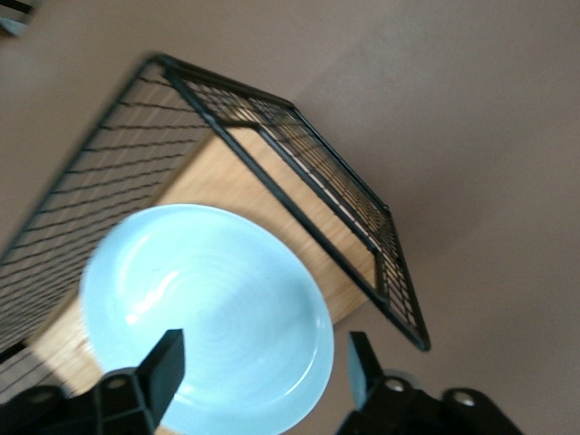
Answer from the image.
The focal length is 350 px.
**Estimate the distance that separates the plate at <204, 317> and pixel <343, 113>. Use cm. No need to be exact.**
24 cm

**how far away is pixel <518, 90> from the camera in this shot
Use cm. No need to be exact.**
32 cm

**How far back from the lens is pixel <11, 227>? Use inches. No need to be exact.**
19 in

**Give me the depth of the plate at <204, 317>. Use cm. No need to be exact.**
25 cm

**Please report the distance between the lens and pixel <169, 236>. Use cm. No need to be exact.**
24 cm

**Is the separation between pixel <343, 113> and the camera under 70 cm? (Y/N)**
Y

